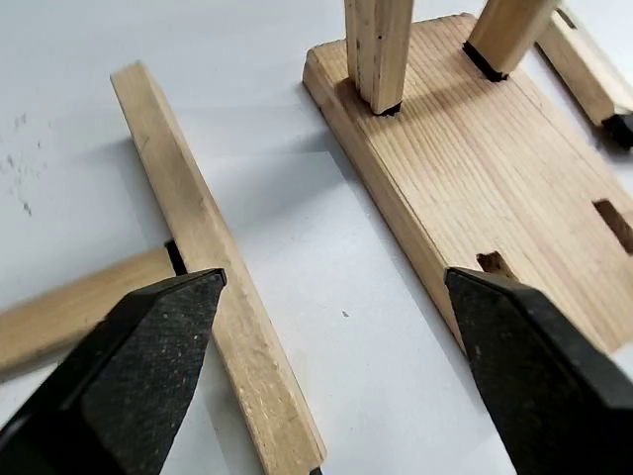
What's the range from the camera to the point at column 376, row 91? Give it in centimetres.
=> 15.9 cm.
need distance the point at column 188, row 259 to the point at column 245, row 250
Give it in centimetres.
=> 3.2 cm.
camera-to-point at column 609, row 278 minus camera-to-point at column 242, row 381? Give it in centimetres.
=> 3.8 cm.
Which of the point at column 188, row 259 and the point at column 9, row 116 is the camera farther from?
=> The point at column 9, row 116.
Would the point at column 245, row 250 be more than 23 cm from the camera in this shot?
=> No.
